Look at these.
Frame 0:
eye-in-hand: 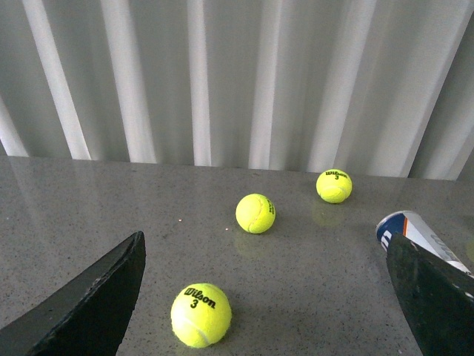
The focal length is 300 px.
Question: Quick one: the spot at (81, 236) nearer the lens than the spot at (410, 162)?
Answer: yes

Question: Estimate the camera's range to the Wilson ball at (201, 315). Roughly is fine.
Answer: Estimated at 310 millimetres.

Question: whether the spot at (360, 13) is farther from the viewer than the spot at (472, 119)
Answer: no

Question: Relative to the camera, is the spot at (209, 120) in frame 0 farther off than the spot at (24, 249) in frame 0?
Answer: yes

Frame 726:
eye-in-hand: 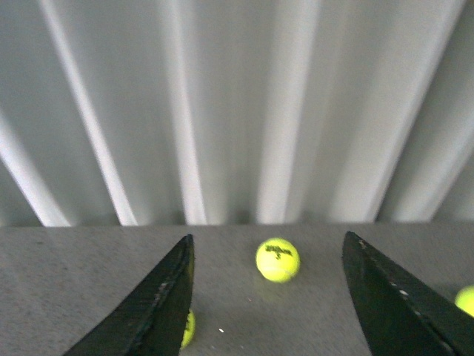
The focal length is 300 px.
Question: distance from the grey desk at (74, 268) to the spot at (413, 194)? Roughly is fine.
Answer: roughly 626 millimetres

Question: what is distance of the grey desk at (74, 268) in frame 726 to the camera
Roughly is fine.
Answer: Depth: 500 millimetres.

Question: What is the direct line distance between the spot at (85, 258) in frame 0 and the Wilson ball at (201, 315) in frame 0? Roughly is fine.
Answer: About 236 millimetres apart.

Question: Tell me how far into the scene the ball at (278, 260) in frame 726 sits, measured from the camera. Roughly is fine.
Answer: 463 millimetres from the camera.

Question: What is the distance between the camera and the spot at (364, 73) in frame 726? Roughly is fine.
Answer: 412 millimetres or so.

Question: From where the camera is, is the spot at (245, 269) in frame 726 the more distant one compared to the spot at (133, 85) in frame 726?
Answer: yes

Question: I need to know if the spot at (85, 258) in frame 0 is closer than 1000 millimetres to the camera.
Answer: yes

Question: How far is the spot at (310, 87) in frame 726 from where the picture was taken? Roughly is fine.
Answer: That's 406 millimetres.

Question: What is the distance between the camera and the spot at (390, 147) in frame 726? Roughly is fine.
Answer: 466 millimetres.

